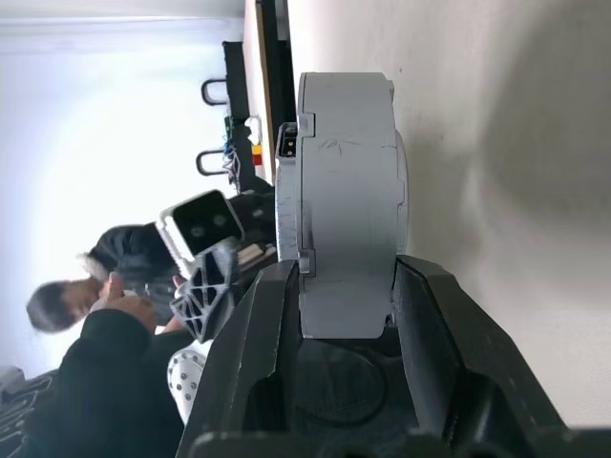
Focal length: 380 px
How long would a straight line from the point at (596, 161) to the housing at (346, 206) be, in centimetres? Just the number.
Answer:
7.4
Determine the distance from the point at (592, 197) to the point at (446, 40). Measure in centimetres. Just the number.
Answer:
9.9
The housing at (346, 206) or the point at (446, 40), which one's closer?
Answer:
housing at (346, 206)
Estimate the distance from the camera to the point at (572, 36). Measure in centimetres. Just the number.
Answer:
10.9
